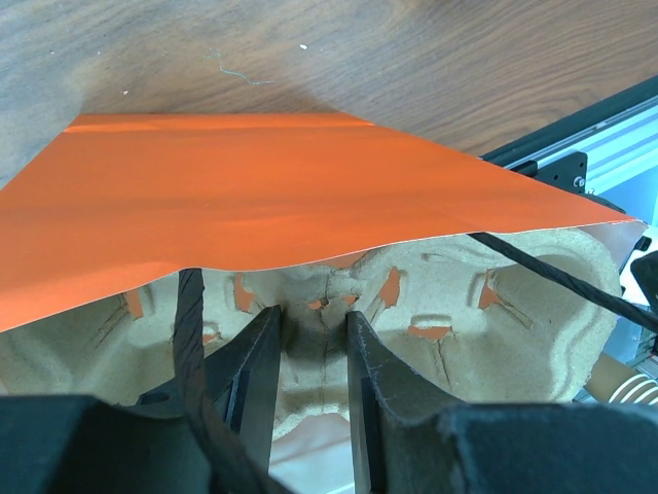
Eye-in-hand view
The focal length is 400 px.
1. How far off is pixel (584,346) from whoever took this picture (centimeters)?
around 15.5 cm
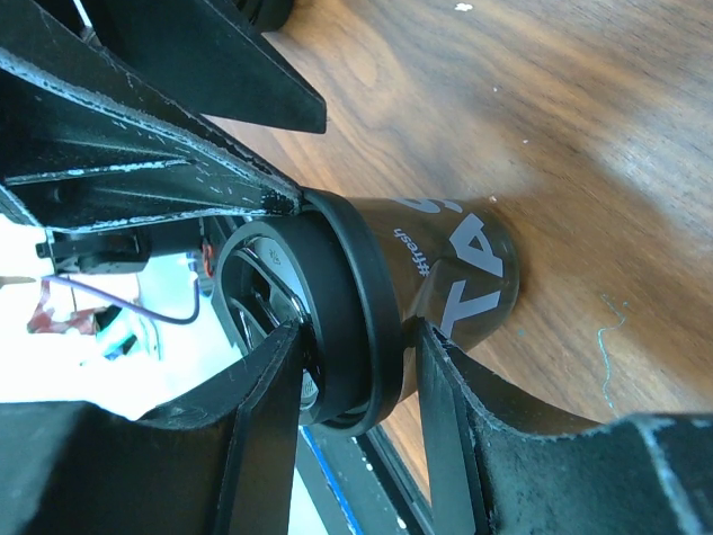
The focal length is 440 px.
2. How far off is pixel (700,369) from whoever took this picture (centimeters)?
around 14.4 cm
